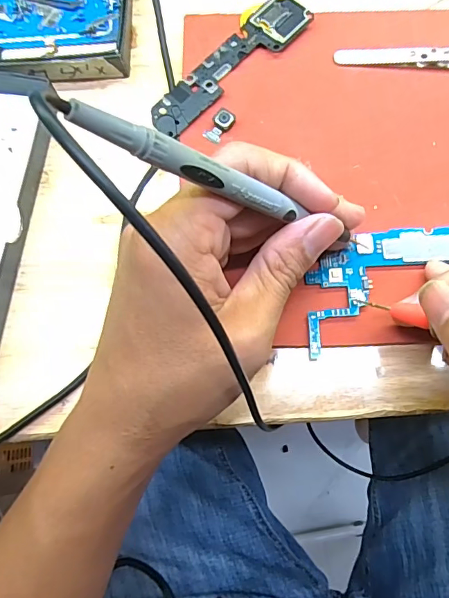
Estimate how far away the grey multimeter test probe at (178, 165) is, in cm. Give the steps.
Endpoints: (48, 97), (299, 220)
Actual span ≈ 10.4 cm
Span in the image = √((299 − 48)² + (220 − 97)²) = 280 px
Focal length ≈ 460 px
Depth = focal length × actual span ÷ span in the image = 460 × 10.4 ÷ 280 = 17.1 cm
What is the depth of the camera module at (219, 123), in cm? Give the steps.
Endpoints: (230, 111), (209, 141)
Actual span ≈ 2.0 cm
Span in the image = √((230 − 209)² + (141 − 111)²) = 37 px
Depth = focal length × actual span ÷ span in the image = 460 × 2.0 ÷ 37 = 24.9 cm
